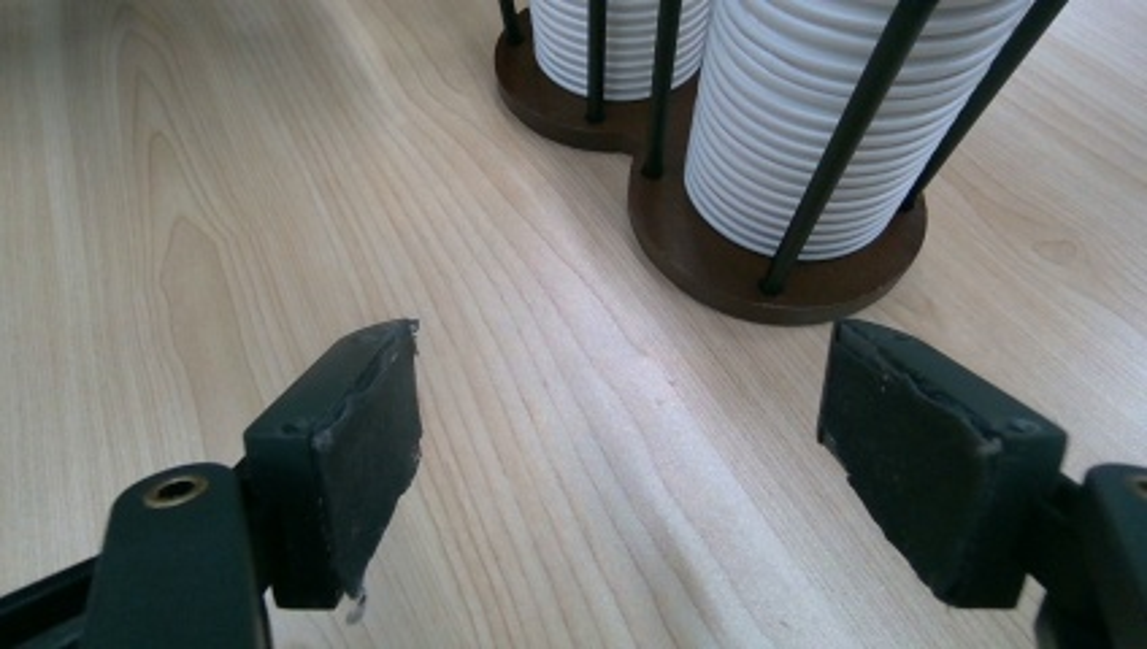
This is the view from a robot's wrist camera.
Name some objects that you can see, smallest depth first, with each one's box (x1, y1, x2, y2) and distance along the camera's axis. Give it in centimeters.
white paper cup stack: [684, 0, 1031, 260], 15.0 cm
brown wooden cup holder: [495, 11, 928, 324], 21.1 cm
white paper cup stack: [530, 0, 709, 100], 23.4 cm

